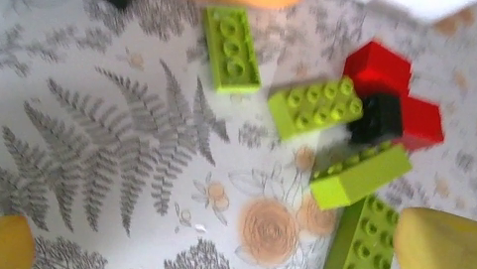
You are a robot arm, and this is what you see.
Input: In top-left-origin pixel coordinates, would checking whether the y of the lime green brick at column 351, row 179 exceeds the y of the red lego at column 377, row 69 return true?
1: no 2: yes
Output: 2
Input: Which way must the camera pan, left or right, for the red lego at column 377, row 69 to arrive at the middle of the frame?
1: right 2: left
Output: 1
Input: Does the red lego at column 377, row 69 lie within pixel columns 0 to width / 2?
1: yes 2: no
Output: 2
